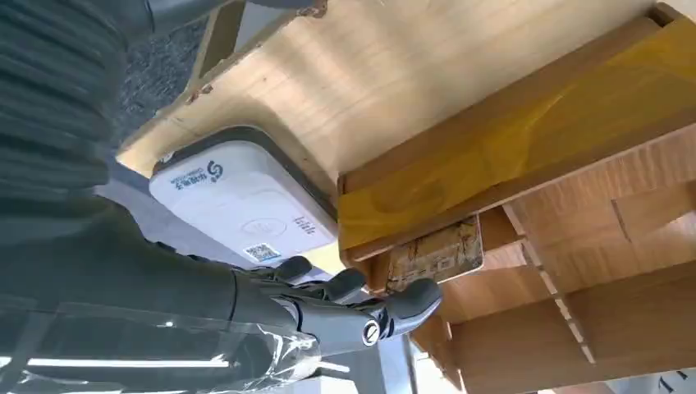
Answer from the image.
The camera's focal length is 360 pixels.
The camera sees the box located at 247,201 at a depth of 23.6 centimeters.
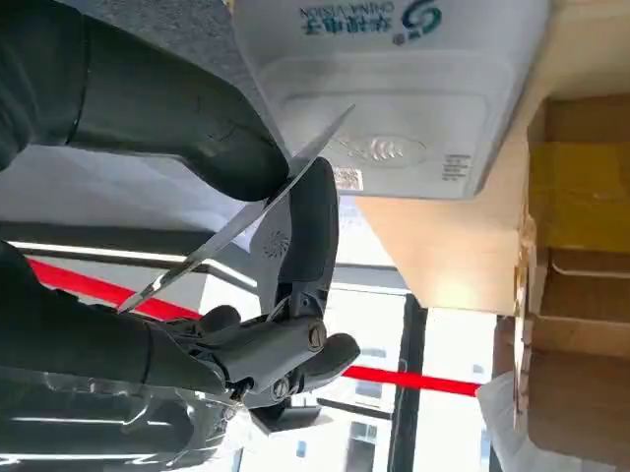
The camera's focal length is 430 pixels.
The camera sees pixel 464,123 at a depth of 15.3 centimeters.
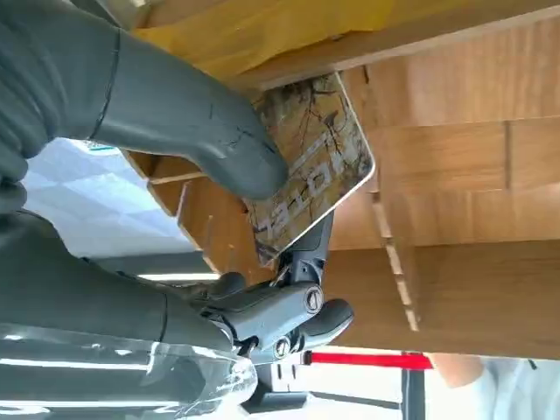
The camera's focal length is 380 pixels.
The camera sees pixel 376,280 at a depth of 26.2 centimeters.
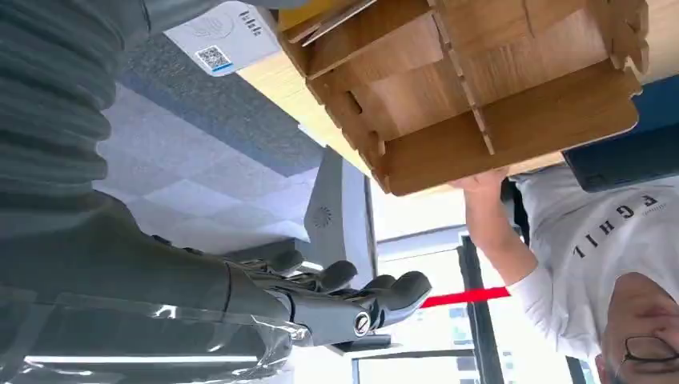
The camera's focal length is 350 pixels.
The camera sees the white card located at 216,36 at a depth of 28.6 centimeters.
